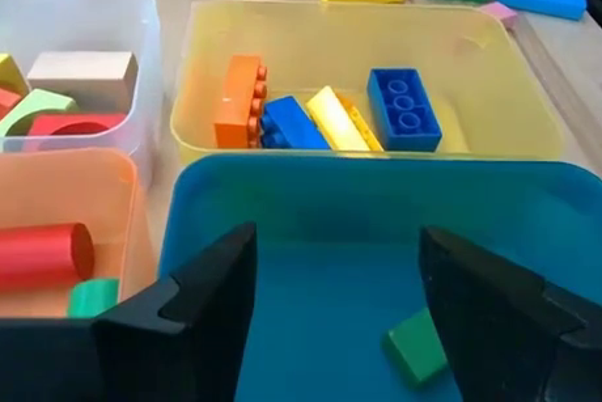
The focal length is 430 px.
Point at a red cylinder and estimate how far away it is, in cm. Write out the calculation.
Position in the image: (12, 255)
Edges: (11, 227), (17, 291)
Size in pixels = sqrt((17 - 11)^2 + (291 - 227)^2) = 64 px
Real size ≈ 3.0 cm
Depth = focal length * real size / size in pixels = 430 * 3.0 / 64 = 20.2 cm
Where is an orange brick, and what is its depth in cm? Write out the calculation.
Position in the image: (240, 102)
Edges: (219, 100), (264, 104)
Size in pixels = sqrt((264 - 219)^2 + (104 - 100)^2) = 45 px
Real size ≈ 2.7 cm
Depth = focal length * real size / size in pixels = 430 * 2.7 / 45 = 25.8 cm
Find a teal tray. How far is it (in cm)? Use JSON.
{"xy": [600, 211], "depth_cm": 18.3}
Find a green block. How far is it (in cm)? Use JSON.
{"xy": [416, 348], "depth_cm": 18.9}
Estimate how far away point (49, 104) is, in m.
0.249
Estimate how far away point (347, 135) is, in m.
0.240
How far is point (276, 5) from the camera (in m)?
0.262
